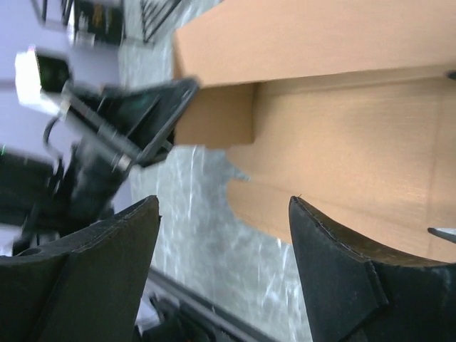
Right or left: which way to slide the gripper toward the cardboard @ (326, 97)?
I'm going with right.
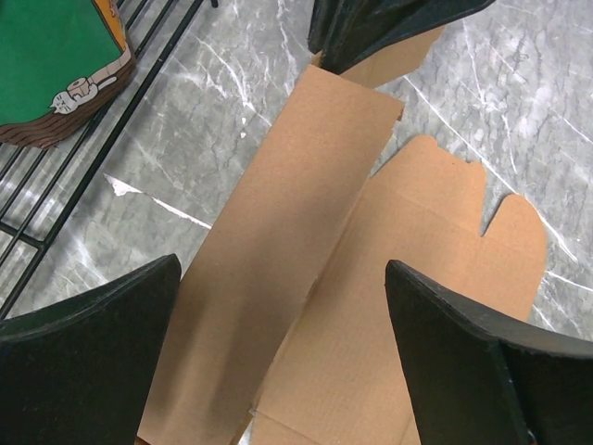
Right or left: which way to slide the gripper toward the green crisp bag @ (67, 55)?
I'm going with left.
